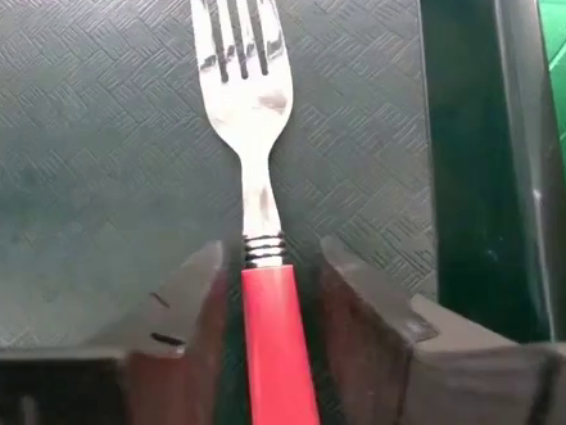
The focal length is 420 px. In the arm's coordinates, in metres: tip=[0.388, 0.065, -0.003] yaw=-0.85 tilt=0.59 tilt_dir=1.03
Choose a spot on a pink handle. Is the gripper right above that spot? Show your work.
Pink handle: at (276, 335)
Where the gripper would land: (279, 265)
Gap right in the picture ≈ 0.000 m
Gap up in the picture ≈ -0.017 m
Picture right, in the arm's axes = (cos(yaw), sin(yaw)) = (cos(-0.85), sin(-0.85)) = (0.660, -0.751)
Picture up, in the arm's axes = (-sin(yaw), cos(yaw)) = (0.751, 0.660)
Move = gap right * picture right + gap up * picture up = 0.000 * (0.660, -0.751) + (-0.017) * (0.751, 0.660) = (-0.013, -0.011) m
Target = tip + move = (0.388, 0.065) + (-0.013, -0.011) = (0.375, 0.054) m
Distance to move = sqrt((-0.013)^2 + (-0.011)^2) = 0.017 m
Lined up (within 0.02 m)? 0.017 < 0.02, so yes
